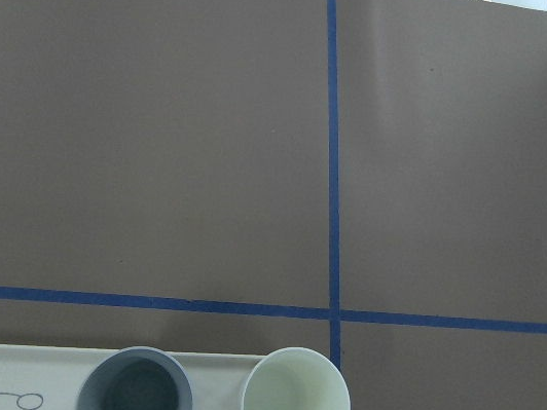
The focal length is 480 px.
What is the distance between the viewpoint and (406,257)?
0.475 meters

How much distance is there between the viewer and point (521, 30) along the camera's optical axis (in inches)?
23.76

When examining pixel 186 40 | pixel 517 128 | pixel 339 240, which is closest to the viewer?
pixel 339 240

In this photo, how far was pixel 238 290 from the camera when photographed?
1.411 feet

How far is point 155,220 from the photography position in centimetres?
43.4

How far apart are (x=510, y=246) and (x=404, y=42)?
25.5 centimetres

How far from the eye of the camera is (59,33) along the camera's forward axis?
474mm

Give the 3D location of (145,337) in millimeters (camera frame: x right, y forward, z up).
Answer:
(-109, 402, -112)

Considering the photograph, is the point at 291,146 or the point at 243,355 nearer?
the point at 243,355

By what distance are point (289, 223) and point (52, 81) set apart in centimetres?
26.8

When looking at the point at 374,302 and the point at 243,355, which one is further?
the point at 374,302

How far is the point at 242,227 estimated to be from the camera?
44.9 centimetres

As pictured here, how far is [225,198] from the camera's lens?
0.455 metres

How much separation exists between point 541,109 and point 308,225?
0.326 meters

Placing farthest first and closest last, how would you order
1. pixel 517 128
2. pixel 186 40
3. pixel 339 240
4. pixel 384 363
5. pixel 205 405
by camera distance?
pixel 517 128 → pixel 186 40 → pixel 339 240 → pixel 384 363 → pixel 205 405

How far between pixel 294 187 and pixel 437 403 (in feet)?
0.772

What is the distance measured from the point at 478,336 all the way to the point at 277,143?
0.269 metres

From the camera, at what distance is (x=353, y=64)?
53.5cm

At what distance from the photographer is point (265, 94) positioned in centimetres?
50.1

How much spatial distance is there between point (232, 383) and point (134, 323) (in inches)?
3.85

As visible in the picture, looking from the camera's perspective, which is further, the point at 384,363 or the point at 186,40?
the point at 186,40

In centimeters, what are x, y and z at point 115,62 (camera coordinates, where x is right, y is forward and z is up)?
(-15.9, 47.6, 14.4)

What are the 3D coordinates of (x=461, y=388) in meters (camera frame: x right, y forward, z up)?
(0.171, 0.444, -0.168)
